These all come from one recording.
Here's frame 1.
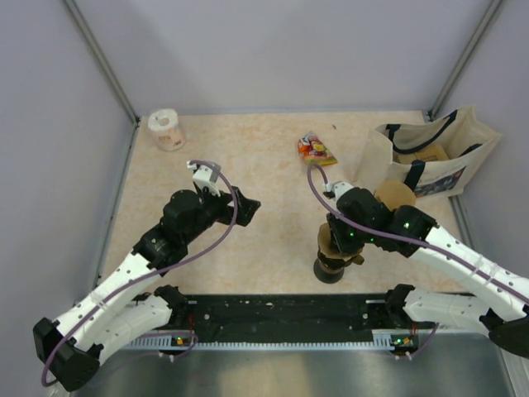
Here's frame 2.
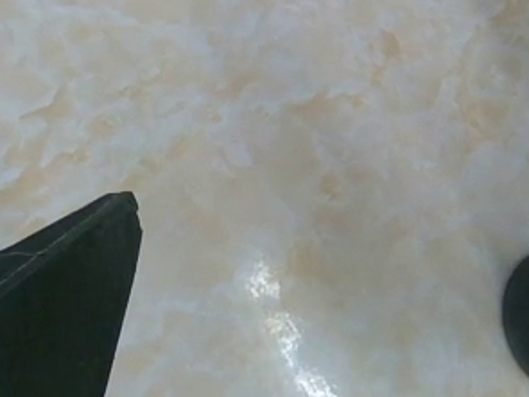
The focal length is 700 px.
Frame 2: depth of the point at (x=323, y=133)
0.415 m
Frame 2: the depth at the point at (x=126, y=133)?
0.376 m
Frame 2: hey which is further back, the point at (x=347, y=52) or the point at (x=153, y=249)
The point at (x=347, y=52)
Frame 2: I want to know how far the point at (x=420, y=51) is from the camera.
0.454 m
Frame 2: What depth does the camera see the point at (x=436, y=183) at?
0.430 m
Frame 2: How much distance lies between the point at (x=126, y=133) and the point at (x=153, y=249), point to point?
0.063 m
